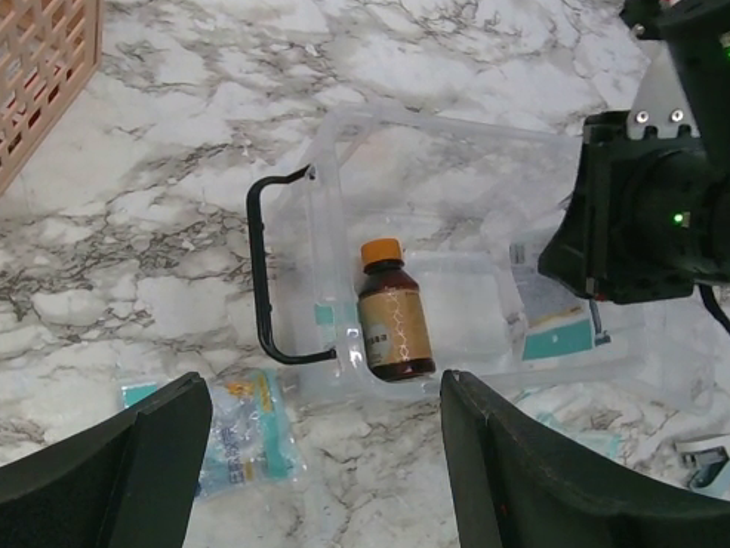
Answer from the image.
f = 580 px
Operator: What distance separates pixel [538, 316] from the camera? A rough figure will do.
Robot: It's about 43 centimeters away.
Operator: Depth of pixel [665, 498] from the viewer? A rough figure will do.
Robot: It's roughly 7 centimeters from the lens.
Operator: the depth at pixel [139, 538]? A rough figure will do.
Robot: About 9 centimeters from the camera.
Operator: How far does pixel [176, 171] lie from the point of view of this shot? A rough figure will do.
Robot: About 40 centimeters.
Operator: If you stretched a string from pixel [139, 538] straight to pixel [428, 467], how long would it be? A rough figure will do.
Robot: Somewhere around 34 centimeters.
